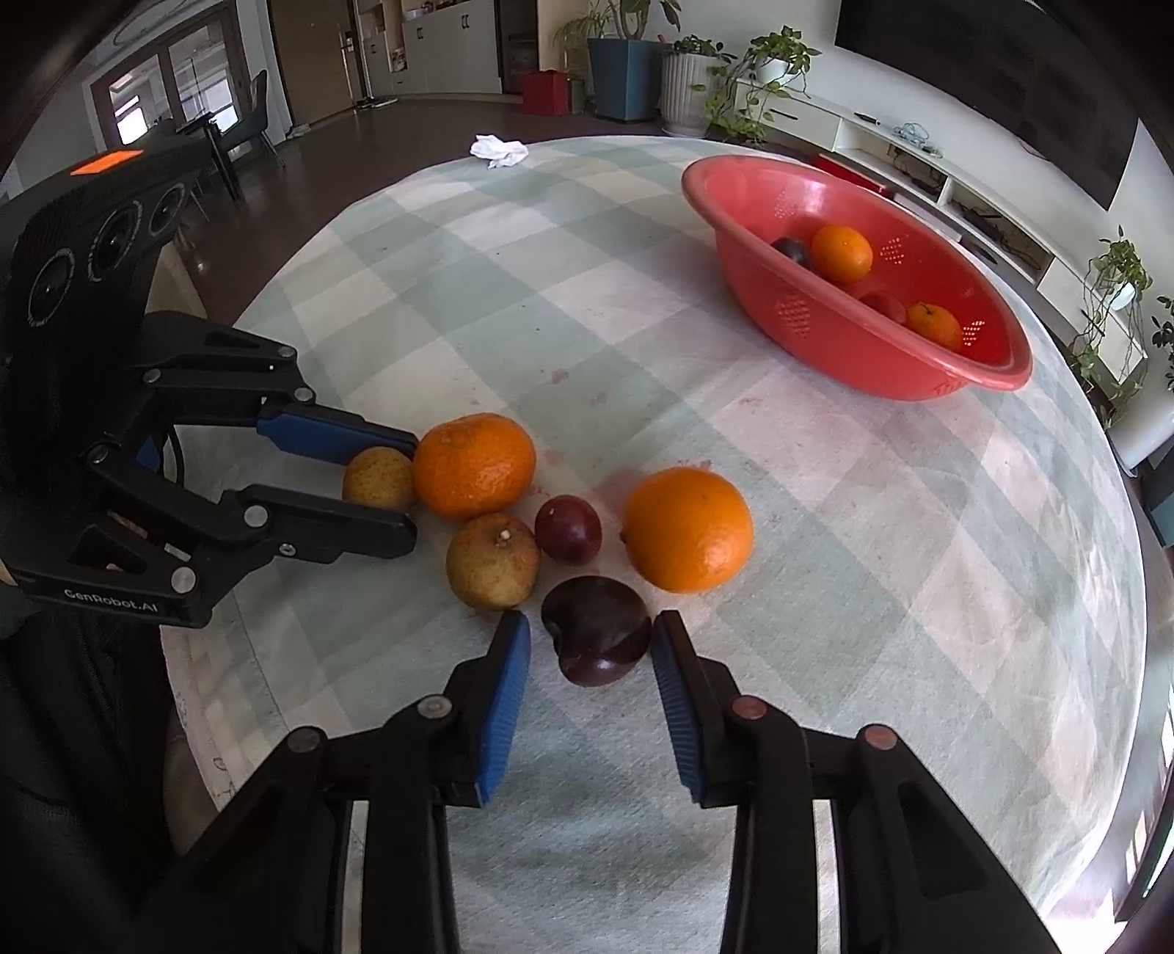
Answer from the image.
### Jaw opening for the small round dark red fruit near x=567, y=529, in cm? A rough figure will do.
2 cm

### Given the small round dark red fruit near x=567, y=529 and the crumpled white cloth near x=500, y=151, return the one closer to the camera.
the small round dark red fruit

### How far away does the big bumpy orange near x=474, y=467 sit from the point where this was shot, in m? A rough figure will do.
0.12 m

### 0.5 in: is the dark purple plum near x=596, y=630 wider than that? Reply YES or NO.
YES

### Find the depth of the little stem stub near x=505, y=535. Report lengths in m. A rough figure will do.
0.12 m

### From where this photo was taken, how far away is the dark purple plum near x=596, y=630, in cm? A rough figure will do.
11 cm

